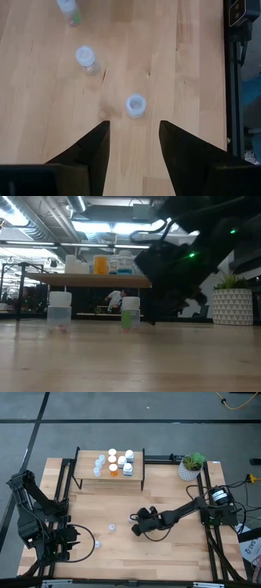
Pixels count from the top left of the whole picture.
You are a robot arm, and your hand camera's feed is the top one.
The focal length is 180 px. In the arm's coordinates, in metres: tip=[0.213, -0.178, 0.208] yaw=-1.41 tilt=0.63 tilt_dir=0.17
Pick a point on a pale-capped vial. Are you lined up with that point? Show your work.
Pale-capped vial: at (136, 106)
Where the gripper would land if lowered straight down: (125, 143)
Gap right in the picture ≈ 0.018 m
Gap up in the picture ≈ 0.057 m
Picture right, in the arm's axes = (cos(yaw), sin(yaw)) = (cos(-1.41), sin(-1.41)) = (0.160, -0.987)
Picture up, in the arm's axes = (-sin(yaw), cos(yaw)) = (0.987, 0.160)
Move = gap right × picture right + gap up × picture up = 0.018 × (0.160, -0.987) + 0.057 × (0.987, 0.160) = (0.059, -0.009) m
Goal = tip + move = (0.213, -0.178) + (0.059, -0.009) = (0.272, -0.187) m
Distance to move = √(0.059² + (-0.009)²) = 0.060 m
Lined up (within 0.02 m)? 0.060 ≥ 0.02, so no
